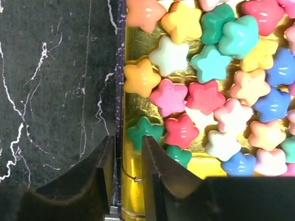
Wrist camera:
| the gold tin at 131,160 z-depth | 165 mm |
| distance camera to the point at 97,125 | 191 mm |
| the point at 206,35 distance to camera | 151 mm |
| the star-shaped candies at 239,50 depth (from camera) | 148 mm |
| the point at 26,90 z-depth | 178 mm |
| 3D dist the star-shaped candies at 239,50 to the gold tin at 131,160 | 89 mm |
